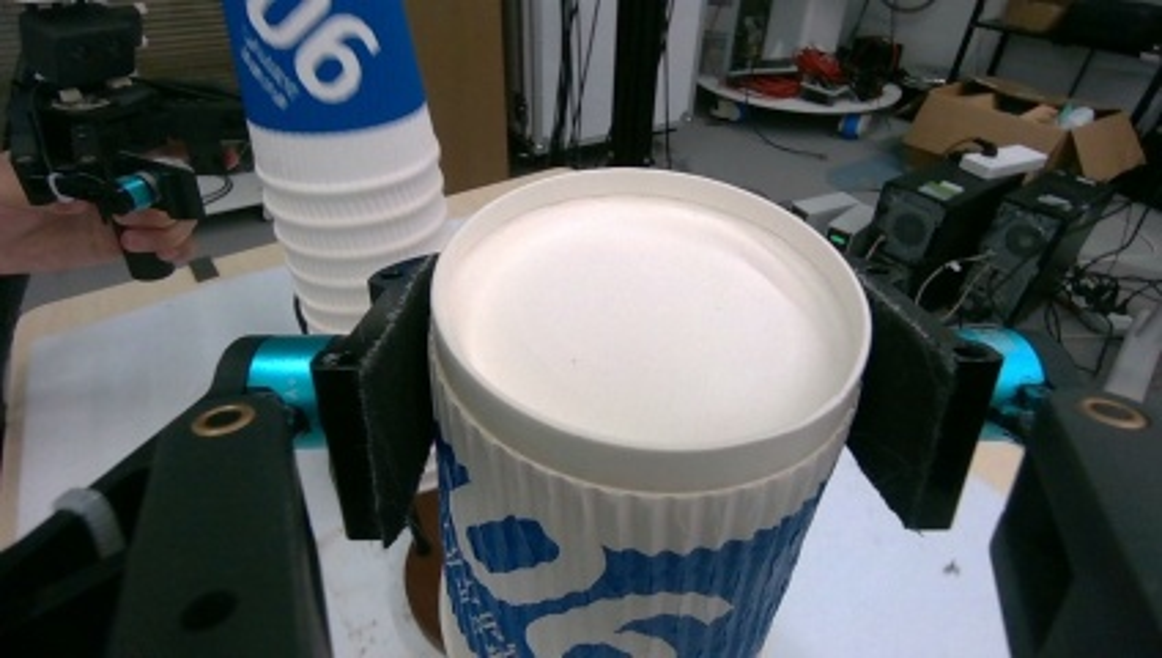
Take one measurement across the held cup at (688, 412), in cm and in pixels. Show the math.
Physical size ≈ 5.5 cm
Opposite edges: (437, 412), (853, 412)
Size in the image = 853 - 437 = 416 px
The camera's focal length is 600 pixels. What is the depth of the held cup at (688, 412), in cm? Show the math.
Distance = focal length · physical size / size in the image = 600 · 5.5 / 416 = 7.9 cm
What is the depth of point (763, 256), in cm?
9.5
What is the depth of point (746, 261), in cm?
9.4
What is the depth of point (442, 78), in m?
1.897
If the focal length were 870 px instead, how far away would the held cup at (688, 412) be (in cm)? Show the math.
Distance = focal length · physical size / size in the image = 870 · 5.5 / 416 = 11.5 cm
